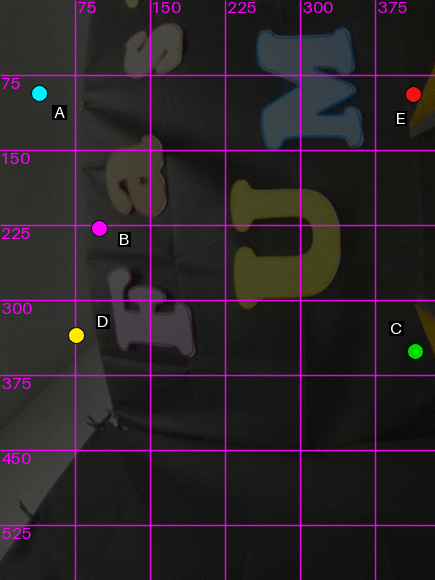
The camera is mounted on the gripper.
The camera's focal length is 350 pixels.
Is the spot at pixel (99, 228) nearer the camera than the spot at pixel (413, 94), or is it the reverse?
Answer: the spot at pixel (413, 94)
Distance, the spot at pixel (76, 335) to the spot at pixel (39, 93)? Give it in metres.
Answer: Roughly 2.232 m.
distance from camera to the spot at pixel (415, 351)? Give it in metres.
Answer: Roughly 0.888 m.
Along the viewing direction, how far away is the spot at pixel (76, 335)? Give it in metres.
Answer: 3.167 m or so.
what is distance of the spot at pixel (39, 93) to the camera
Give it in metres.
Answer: Somewhere near 1.962 m.
